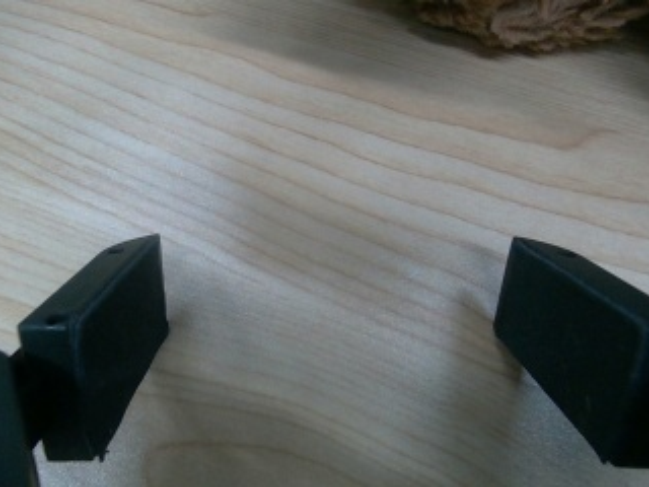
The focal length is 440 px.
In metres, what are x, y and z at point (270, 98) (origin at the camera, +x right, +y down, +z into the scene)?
(-0.017, -0.045, 0.135)

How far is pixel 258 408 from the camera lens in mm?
93

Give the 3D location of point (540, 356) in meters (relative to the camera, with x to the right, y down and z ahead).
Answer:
(0.038, 0.020, 0.081)

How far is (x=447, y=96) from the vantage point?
14.0 cm

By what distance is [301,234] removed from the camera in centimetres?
11.4

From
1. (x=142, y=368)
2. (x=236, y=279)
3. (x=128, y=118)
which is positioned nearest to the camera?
(x=142, y=368)

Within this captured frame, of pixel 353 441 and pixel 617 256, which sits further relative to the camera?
pixel 617 256

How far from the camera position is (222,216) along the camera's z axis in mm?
115

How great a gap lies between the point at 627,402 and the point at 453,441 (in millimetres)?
38

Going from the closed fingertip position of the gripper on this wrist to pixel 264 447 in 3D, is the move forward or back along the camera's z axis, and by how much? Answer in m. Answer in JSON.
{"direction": "back", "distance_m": 0.023}

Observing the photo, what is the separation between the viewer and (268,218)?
116mm

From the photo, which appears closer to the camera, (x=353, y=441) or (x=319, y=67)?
(x=353, y=441)

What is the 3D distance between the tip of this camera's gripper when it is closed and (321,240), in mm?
7

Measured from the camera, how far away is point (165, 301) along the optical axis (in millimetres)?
102

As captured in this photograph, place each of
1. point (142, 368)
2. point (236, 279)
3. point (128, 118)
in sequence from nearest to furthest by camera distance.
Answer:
point (142, 368) → point (236, 279) → point (128, 118)

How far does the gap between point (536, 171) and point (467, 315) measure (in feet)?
0.16

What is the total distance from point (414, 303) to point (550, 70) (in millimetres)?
96

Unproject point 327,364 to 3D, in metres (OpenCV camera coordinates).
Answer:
(0.000, 0.027, 0.099)

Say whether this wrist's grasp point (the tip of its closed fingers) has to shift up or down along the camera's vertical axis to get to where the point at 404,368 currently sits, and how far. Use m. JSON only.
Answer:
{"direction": "down", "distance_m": 0.021}

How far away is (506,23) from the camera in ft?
0.47

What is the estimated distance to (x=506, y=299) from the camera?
0.09 meters

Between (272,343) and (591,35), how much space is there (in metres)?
0.14

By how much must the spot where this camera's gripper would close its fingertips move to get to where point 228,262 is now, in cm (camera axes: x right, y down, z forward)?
(-2.3, -0.2, -0.4)

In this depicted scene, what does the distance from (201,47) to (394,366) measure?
4.63 inches

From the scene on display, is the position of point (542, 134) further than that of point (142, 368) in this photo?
Yes

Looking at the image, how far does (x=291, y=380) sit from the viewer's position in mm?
97
